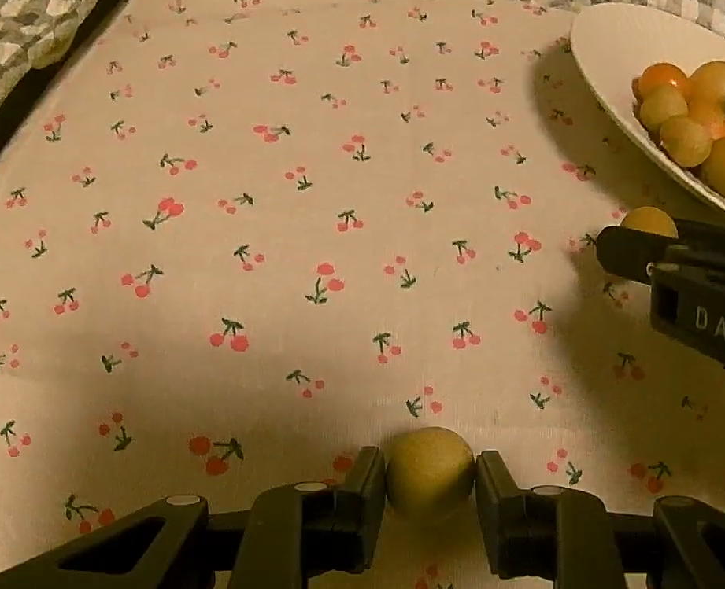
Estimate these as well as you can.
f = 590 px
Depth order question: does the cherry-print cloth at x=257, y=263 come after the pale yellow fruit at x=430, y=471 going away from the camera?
yes
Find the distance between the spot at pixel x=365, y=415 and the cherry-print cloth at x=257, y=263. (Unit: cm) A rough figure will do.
They're about 7 cm apart.
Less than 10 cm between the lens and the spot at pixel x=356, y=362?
no
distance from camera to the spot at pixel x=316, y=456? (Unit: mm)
That's 184 mm.
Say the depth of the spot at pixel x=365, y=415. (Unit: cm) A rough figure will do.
Depth: 19 cm.
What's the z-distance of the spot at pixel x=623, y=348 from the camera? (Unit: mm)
About 220 mm from the camera.
